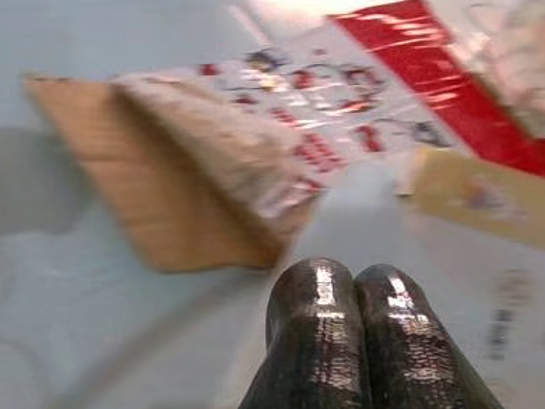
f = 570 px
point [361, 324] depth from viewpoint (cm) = 7.7
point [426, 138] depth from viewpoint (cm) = 19.2
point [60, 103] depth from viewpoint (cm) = 16.5
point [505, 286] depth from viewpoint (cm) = 13.8
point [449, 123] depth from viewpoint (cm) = 20.2
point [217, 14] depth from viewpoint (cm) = 23.9
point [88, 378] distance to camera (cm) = 11.7
